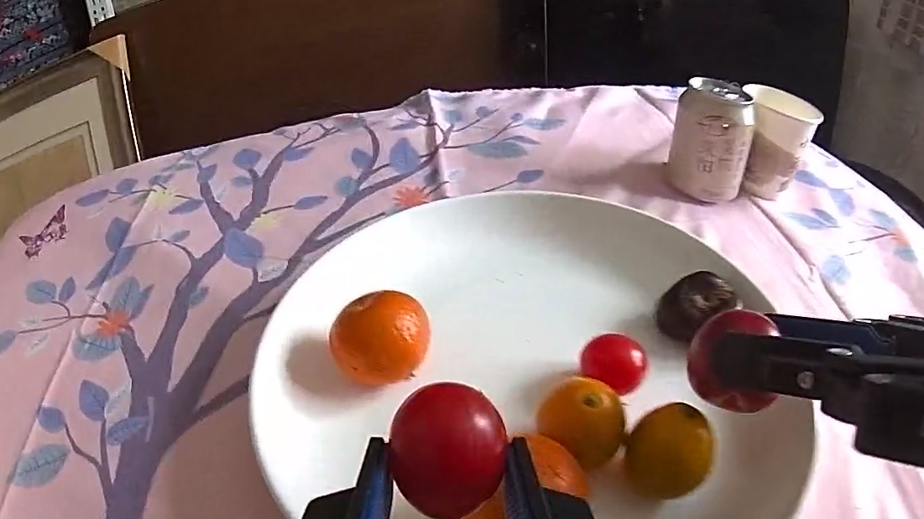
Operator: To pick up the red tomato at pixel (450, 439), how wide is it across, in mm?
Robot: 28 millimeters
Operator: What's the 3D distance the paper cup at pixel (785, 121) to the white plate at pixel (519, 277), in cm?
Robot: 25.8 centimeters
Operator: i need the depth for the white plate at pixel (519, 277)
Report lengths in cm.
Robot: 29.5 centimeters
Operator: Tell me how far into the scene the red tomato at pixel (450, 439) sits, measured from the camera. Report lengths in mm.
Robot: 108 millimeters
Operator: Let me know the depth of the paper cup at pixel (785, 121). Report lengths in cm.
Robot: 31.4 centimeters
